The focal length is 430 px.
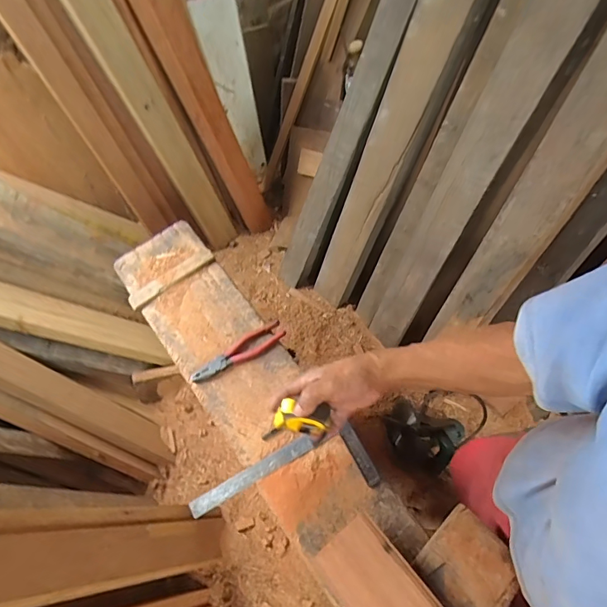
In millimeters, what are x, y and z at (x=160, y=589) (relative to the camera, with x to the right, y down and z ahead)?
(-285, 581, 873)

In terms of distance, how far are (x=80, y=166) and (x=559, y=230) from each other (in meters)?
1.388

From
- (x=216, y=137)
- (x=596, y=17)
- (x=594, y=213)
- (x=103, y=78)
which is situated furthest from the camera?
(x=216, y=137)

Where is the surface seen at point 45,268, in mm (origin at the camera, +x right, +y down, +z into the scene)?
(-641, -86, 1136)

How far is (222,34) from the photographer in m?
1.399

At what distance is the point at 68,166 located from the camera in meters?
1.419

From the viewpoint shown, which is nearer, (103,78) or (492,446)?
(492,446)

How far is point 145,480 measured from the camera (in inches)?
43.69

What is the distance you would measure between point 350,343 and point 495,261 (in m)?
0.613

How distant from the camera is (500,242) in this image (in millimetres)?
894

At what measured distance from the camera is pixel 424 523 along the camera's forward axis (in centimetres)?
115.1

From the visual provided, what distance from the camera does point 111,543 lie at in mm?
741

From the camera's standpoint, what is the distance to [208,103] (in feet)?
4.205

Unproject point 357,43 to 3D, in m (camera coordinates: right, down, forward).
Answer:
(0.167, -0.775, 1.298)

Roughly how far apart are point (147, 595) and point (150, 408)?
51.6 cm

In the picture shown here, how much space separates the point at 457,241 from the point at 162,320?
2.289 ft

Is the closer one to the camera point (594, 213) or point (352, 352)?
point (594, 213)

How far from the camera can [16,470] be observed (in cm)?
93.5

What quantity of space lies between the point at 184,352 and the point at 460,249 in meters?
0.686

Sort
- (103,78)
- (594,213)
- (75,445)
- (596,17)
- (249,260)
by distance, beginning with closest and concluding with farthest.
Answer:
(596,17) < (594,213) < (75,445) < (103,78) < (249,260)

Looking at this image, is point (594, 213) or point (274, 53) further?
point (274, 53)

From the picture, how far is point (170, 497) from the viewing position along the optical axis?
3.621ft

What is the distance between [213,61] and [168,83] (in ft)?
1.014
